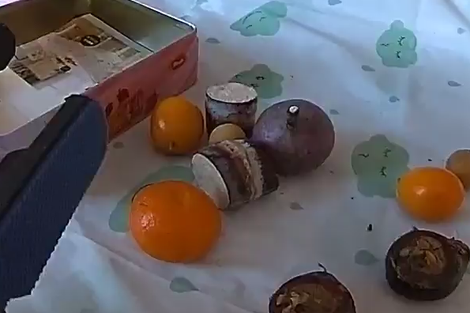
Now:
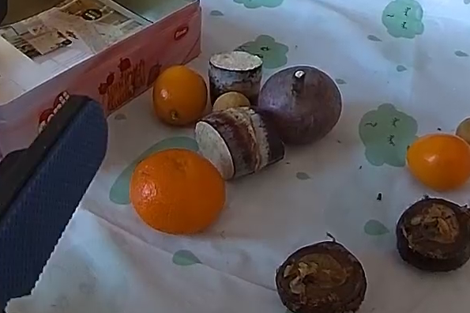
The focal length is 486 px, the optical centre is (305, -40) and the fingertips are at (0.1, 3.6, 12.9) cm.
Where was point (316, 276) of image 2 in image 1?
[308, 305]
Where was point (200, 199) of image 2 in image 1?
[196, 228]
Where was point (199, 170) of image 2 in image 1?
[195, 200]
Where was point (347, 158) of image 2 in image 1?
[340, 189]
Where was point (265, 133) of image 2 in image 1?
[260, 165]
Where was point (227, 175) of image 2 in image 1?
[222, 206]
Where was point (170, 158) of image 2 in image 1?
[167, 188]
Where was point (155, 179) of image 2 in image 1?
[153, 209]
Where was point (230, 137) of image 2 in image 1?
[225, 169]
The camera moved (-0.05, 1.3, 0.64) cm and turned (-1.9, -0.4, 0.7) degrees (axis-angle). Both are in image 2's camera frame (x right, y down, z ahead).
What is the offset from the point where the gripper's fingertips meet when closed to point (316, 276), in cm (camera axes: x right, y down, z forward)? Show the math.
Match in image 1: (308, 305)
Lens distortion: too large to triangulate
Depth ≈ 17.6 cm
Right of the camera ≈ 0.5 cm
Down from the camera ≈ 13.5 cm
Offset = (right, down, depth) − fingertips = (0.5, 13.5, 17.6) − (0.1, 3.6, 12.9) = (0.4, 9.9, 4.7) cm
Would the fingertips close on that exact spot? no
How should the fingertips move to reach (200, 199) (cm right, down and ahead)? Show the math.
Match in image 1: (196, 228)
Lens distortion: too large to triangulate
Depth ≈ 20.7 cm
Right of the camera ≈ -5.0 cm
Down from the camera ≈ 11.3 cm
Offset = (right, down, depth) − fingertips = (-5.0, 11.3, 20.7) − (0.1, 3.6, 12.9) = (-5.1, 7.7, 7.8) cm
Would the fingertips close on that exact spot? no
